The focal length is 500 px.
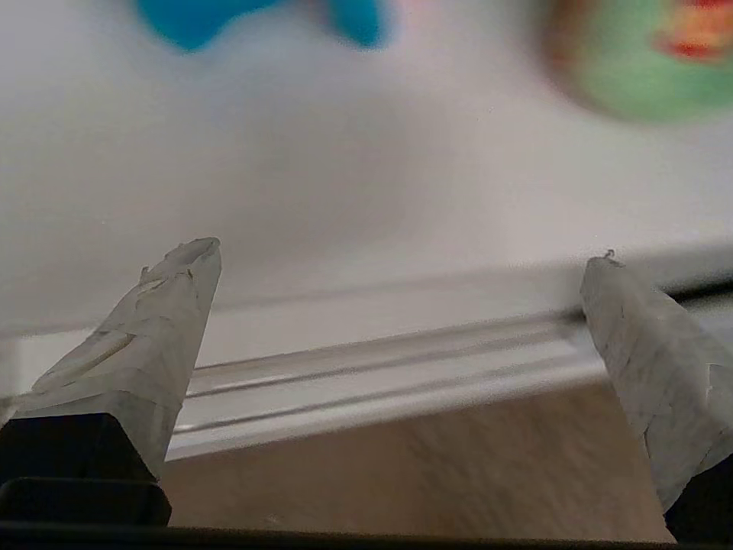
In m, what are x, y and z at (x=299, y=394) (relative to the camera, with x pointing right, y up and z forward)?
(-0.085, -0.151, 0.628)

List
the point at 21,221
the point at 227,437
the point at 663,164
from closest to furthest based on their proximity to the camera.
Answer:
the point at 21,221
the point at 663,164
the point at 227,437

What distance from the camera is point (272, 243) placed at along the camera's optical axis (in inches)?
8.28

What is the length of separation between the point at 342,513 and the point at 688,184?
1.903 ft

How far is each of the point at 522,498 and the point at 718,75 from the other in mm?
663

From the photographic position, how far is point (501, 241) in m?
0.23

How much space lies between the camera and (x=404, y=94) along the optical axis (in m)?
0.24

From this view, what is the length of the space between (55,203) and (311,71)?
0.12 m

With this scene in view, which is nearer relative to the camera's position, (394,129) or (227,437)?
(394,129)

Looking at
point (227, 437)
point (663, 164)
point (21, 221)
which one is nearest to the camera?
point (21, 221)

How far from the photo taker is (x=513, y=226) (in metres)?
0.24

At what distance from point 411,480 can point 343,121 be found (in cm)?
59.6

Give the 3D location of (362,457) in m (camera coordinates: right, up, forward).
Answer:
(-0.007, -0.254, 0.691)

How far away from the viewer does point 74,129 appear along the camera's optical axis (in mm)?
203

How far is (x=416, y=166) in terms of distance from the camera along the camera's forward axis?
0.23 m

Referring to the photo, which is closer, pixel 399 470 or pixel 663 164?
pixel 663 164

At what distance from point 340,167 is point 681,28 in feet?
0.51

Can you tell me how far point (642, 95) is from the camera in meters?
0.23

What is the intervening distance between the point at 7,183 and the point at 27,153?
0.01 metres

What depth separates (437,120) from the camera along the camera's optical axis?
24.4 cm

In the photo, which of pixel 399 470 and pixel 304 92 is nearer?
pixel 304 92

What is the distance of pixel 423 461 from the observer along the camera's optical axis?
2.335 feet

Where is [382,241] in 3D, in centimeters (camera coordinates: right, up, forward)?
(0.7, 1.5, 22.2)
